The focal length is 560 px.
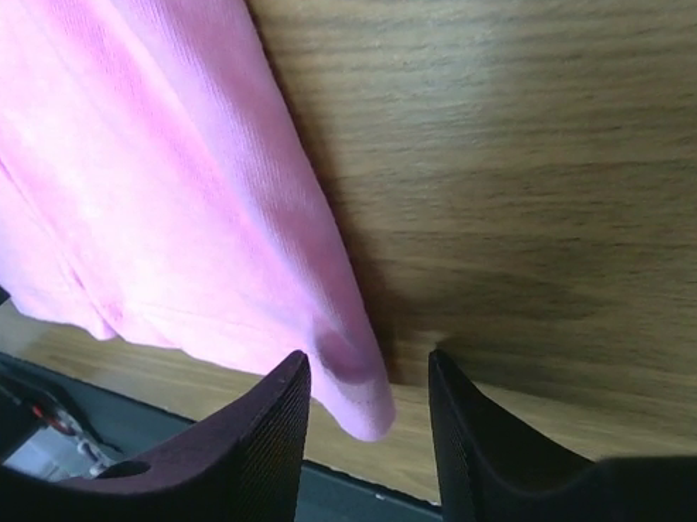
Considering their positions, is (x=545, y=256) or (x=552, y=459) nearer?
(x=552, y=459)

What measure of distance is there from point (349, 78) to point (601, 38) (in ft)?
0.15

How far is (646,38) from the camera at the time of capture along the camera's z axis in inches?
2.88

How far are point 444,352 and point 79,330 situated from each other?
9.44 inches

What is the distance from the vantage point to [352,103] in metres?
0.11

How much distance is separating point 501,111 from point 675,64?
0.03 m

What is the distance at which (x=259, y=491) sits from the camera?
0.09 metres

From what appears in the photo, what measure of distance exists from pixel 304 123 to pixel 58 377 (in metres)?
0.38

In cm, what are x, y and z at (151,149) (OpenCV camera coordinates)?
(-4.9, -2.8, 14.4)

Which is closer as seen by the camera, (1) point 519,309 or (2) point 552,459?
(2) point 552,459

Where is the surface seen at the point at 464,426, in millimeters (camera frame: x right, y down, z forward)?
(19, 27, 89)

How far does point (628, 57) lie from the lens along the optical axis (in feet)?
0.25

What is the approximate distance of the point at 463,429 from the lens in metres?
0.09

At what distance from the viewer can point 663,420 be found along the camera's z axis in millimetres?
115

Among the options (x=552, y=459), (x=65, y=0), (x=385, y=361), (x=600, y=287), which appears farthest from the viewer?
(x=385, y=361)

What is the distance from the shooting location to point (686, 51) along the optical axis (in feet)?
0.23

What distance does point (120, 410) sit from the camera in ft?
1.25

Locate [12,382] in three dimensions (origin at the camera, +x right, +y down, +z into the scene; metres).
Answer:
(-0.284, 0.103, 0.483)

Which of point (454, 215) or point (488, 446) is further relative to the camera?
point (454, 215)

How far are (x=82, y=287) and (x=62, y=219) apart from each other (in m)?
0.04

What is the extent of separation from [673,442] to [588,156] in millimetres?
74

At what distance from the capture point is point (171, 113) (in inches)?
5.20

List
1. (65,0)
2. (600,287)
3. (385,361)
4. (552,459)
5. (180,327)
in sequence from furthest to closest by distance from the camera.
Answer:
(180,327) > (385,361) > (65,0) > (600,287) > (552,459)
